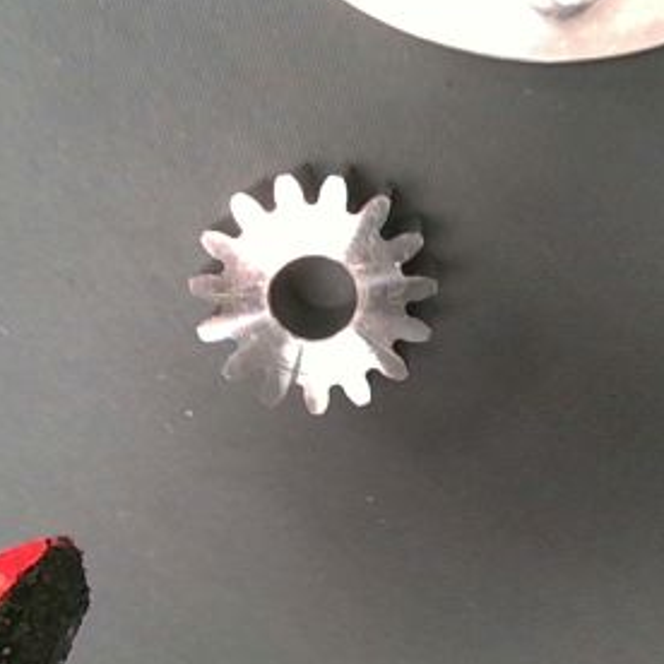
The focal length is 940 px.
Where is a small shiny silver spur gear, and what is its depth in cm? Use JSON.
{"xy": [311, 294], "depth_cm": 17.1}
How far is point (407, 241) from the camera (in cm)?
15.7
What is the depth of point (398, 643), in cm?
20.6
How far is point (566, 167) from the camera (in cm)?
17.8
